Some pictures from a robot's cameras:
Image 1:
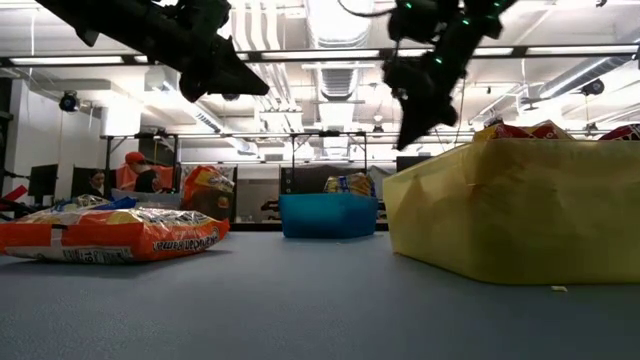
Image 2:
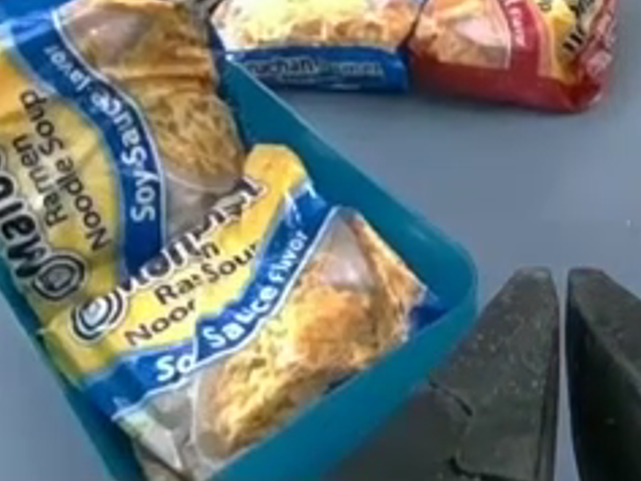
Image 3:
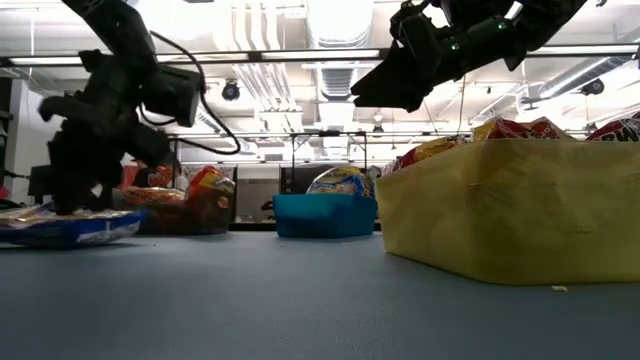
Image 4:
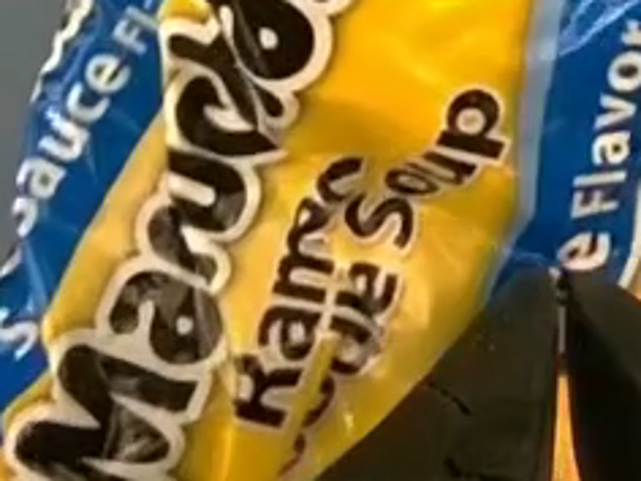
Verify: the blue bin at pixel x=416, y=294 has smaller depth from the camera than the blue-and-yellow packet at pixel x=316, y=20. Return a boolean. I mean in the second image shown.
true

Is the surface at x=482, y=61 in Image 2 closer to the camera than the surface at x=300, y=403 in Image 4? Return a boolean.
false

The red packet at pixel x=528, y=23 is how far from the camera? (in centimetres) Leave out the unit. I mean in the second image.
43.1

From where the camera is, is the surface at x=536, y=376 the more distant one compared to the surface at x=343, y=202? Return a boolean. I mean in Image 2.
false

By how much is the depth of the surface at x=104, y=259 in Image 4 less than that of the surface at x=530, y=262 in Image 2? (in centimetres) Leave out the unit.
26.5

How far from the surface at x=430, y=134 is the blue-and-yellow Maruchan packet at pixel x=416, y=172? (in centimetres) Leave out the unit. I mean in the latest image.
0.5

